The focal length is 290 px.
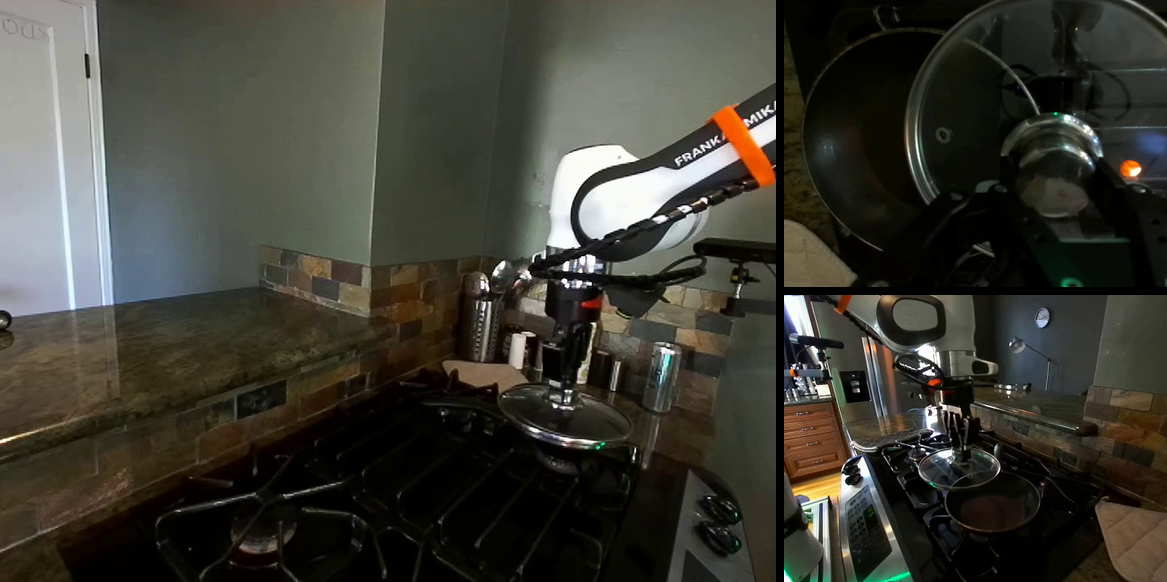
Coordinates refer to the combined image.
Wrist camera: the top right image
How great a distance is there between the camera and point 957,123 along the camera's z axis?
0.20 m

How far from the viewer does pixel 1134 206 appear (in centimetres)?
10.4

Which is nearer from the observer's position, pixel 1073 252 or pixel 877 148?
pixel 1073 252

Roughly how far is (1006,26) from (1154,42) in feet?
0.28

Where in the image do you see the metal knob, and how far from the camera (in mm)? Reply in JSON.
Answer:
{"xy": [1055, 197], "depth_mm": 150}

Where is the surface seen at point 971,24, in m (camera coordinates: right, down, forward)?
(-0.002, -0.071, 0.175)

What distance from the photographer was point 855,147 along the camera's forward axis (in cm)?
27.7

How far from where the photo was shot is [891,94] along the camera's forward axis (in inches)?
10.53

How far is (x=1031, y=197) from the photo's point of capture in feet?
0.50

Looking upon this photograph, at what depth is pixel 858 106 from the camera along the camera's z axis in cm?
26.4

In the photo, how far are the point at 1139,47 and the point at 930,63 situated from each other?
12.7 centimetres

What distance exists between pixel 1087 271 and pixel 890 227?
238 millimetres

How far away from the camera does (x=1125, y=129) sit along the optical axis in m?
0.19

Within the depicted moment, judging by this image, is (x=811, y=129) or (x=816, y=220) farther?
(x=816, y=220)

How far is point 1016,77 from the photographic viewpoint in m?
0.19

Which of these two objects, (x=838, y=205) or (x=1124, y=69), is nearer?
(x=1124, y=69)

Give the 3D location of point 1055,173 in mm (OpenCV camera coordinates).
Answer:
(41, 15, 147)

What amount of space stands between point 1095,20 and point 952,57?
8.8 centimetres
